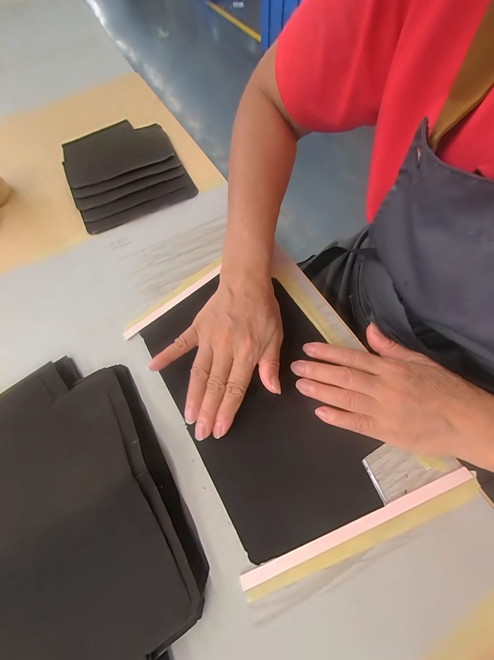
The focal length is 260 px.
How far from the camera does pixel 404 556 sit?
21.3 cm

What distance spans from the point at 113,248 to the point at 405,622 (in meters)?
0.481

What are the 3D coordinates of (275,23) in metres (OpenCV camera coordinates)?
(0.164, -1.777, 1.498)

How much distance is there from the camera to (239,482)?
1.127 feet

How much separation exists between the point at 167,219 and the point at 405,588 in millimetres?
468

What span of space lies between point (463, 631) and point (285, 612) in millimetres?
132

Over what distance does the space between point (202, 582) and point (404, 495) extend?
0.185 meters

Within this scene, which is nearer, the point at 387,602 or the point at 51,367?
the point at 387,602

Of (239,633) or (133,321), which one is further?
(133,321)

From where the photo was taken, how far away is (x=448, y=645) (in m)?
0.190

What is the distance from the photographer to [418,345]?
306 mm

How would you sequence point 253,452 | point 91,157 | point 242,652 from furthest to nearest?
point 91,157, point 253,452, point 242,652

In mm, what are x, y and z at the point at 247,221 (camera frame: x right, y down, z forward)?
(1, -117, 279)

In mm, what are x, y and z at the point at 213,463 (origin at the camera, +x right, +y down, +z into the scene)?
(-46, 184, 355)

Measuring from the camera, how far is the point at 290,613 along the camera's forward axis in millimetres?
202

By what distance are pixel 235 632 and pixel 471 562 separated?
0.195 m

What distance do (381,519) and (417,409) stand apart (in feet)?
0.324

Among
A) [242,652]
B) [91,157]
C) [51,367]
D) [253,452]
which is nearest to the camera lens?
[242,652]

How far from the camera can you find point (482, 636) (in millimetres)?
191

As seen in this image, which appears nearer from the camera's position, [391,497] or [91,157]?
[391,497]

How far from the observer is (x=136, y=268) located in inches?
13.52

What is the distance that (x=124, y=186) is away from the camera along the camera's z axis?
39.3 centimetres

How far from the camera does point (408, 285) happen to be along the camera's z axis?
0.842 ft
